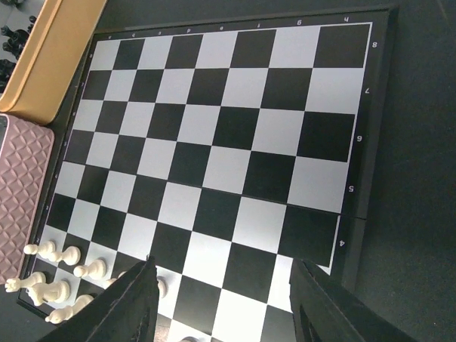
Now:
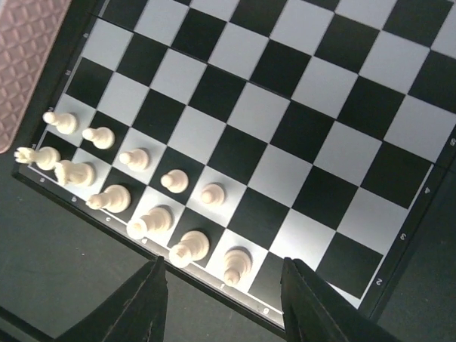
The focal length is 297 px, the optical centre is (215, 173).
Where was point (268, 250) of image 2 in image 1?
[211, 336]
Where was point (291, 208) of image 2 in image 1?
[222, 289]
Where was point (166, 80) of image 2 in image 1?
[110, 196]
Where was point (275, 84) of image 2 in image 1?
[187, 177]
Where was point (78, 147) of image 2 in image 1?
[57, 267]
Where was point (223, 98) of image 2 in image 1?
[152, 200]
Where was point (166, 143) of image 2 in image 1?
[116, 249]
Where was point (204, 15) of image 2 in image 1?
[130, 137]
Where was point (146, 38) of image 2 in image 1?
[94, 166]
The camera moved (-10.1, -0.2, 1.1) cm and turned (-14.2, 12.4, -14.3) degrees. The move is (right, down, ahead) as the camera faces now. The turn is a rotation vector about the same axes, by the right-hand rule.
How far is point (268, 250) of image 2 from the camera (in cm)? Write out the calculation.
Match in image 1: (211, 336)
Lens distortion: small
Corrected for the turn = (211, 336) rotated by (14.2, -12.4, 14.3) degrees = (120, 242)
Parallax in x = 120 − 268 = -148 px
Pixels from centre = 120 − 215 = -95 px
Depth = (focal length × move right − pixels from centre × move ahead) ÷ parallax = (297 × (-10.1) − (-95) × 1.1) ÷ (-148) = (-2999.7 − (-104.5)) ÷ (-148) = -2895.2 ÷ (-148) = 19.6 cm
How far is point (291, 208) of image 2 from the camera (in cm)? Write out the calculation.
Match in image 1: (222, 289)
Lens distortion: small
Corrected for the turn = (222, 289) rotated by (14.2, -12.4, 14.3) degrees = (140, 203)
Parallax in x = 140 − 291 = -151 px
Pixels from centre = 140 − 215 = -75 px
Depth = (focal length × move right − pixels from centre × move ahead) ÷ parallax = (297 × (-10.1) − (-75) × 1.1) ÷ (-151) = (-2999.7 − (-82.5)) ÷ (-151) = -2917.2 ÷ (-151) = 19.3 cm
